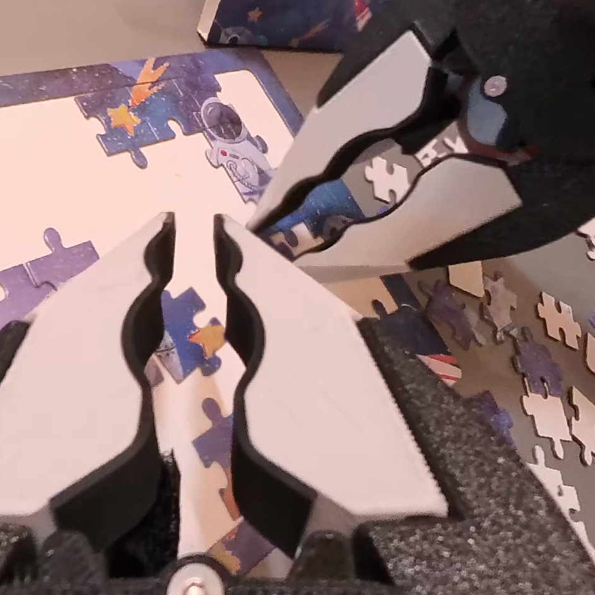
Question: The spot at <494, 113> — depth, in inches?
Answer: 6.8 in.

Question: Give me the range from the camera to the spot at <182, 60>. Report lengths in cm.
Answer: 25.1 cm.

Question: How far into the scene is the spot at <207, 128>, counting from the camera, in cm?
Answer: 24.4 cm.

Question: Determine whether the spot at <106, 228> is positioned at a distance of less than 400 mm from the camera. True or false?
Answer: True.

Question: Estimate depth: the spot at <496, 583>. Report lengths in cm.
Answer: 6.4 cm.

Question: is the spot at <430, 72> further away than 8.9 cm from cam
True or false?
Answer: True.

